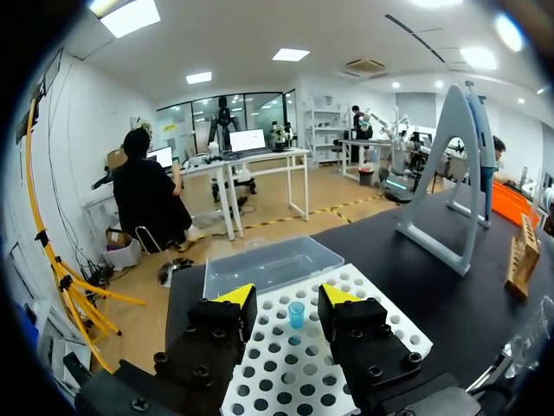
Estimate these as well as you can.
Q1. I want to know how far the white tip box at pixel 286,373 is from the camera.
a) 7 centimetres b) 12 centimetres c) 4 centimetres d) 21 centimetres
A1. a)

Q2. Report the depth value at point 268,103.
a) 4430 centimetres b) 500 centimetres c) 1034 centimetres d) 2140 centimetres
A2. b)

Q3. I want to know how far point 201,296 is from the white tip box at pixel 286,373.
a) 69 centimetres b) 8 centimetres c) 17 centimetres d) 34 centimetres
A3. c)

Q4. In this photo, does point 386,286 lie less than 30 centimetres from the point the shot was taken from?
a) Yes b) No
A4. a)

